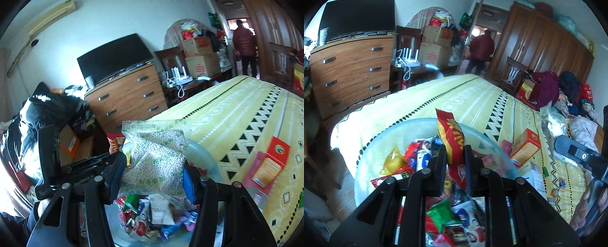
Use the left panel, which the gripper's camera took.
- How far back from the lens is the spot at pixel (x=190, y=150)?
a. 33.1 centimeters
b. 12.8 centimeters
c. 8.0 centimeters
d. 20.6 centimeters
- a.
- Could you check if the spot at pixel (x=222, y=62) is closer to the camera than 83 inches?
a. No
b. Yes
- b.
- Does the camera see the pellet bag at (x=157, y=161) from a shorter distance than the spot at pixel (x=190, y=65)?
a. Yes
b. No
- a.
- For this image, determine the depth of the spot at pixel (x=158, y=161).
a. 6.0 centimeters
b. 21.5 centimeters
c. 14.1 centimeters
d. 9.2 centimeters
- d.
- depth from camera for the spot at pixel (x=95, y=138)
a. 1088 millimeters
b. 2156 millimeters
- a.
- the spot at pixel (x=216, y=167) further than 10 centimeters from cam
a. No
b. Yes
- b.
